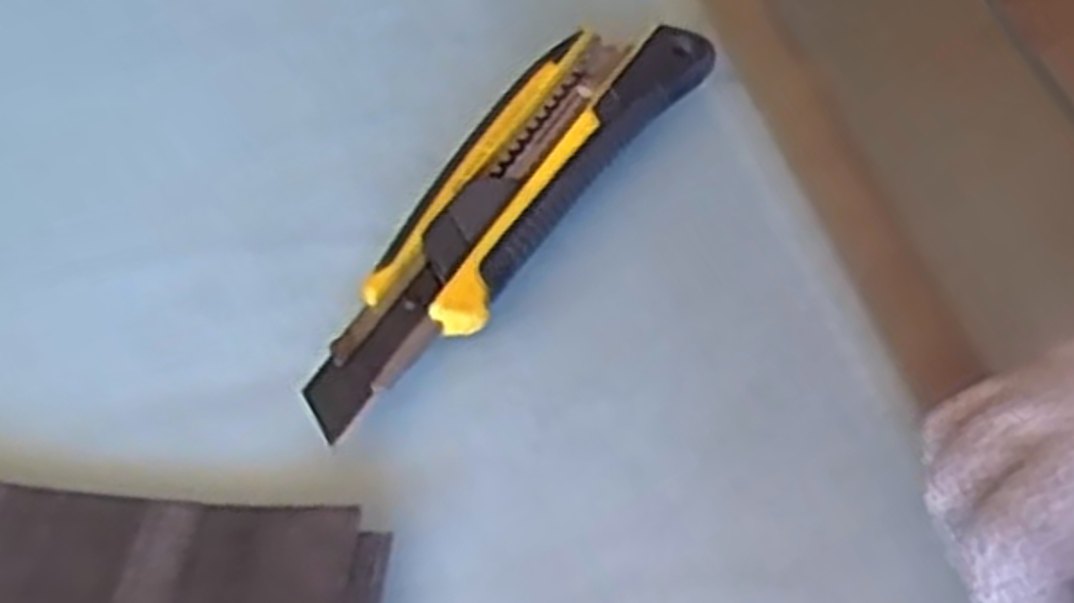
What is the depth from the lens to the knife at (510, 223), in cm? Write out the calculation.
Edges: (669, 24), (313, 420)
Physical size across the line of sight ≈ 15.2 cm
Size in pixels = √((669 - 313)² + (420 - 24)²) = 532 px
Focal length ≈ 1310 px
Depth = focal length · physical size / size in pixels = 1310 · 15.2 / 532 = 37.4 cm
